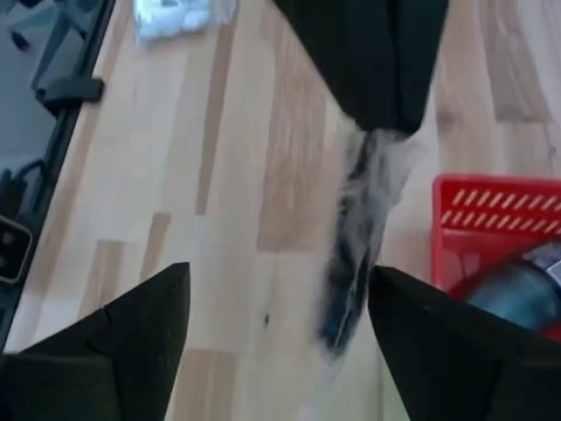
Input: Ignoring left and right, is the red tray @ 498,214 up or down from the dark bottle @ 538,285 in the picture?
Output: up
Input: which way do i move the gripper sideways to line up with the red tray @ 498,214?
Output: right
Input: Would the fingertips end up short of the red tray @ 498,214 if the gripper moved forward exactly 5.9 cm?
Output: yes
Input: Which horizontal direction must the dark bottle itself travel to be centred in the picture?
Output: left
